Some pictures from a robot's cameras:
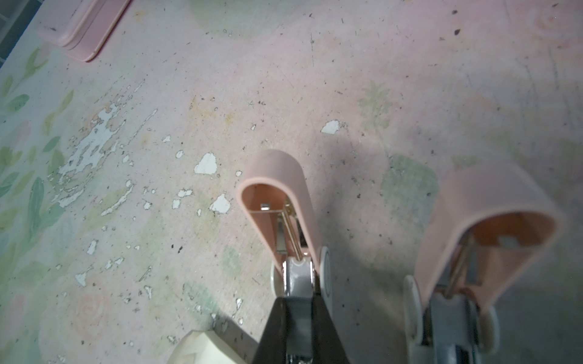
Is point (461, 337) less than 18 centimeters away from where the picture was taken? Yes.
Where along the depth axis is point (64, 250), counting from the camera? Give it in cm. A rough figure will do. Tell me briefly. Somewhere near 19 centimeters.
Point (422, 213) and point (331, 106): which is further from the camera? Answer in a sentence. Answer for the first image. Point (331, 106) is further.
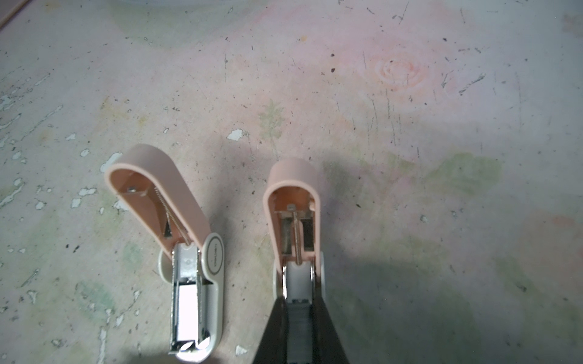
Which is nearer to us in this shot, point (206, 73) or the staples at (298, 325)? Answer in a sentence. The staples at (298, 325) are in front.
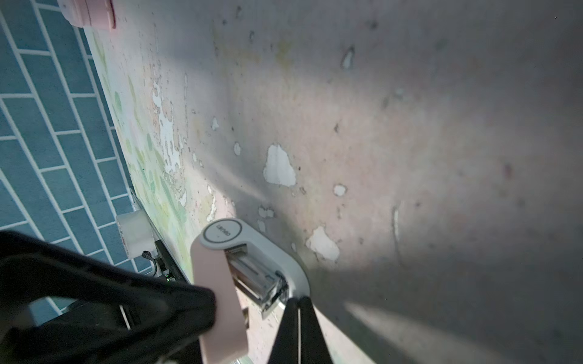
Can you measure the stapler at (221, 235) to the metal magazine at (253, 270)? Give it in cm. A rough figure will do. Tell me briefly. ~3 centimeters
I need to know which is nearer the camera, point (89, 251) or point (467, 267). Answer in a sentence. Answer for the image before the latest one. Point (467, 267) sits closer.
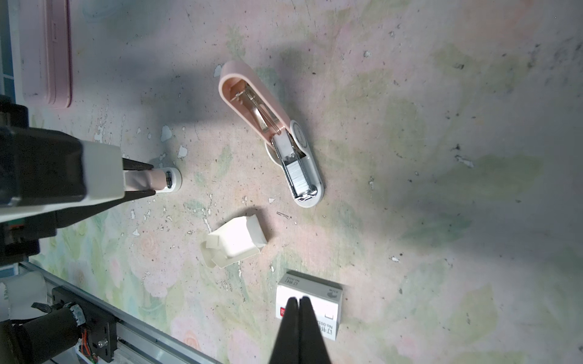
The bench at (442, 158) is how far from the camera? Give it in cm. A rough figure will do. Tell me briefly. Depth: 14 centimeters.
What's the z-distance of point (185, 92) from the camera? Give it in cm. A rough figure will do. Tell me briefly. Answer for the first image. Roughly 19 centimeters.
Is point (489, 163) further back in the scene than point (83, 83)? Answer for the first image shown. No.
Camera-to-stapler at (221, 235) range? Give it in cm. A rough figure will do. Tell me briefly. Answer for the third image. 11 centimeters.
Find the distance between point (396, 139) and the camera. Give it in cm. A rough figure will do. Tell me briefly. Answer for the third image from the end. Roughly 15 centimeters from the viewpoint.
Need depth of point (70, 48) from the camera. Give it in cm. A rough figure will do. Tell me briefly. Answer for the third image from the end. About 21 centimeters.
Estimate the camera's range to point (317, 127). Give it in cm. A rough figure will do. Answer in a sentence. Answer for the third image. Point (317, 127) sits about 7 centimeters away.
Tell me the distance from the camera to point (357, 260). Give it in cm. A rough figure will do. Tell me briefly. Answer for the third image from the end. Approximately 13 centimeters.
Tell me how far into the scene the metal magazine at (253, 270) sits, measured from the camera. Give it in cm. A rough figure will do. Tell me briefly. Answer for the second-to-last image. Roughly 10 centimeters from the viewpoint.
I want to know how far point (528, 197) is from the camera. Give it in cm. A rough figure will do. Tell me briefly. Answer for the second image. Roughly 13 centimeters from the viewpoint.
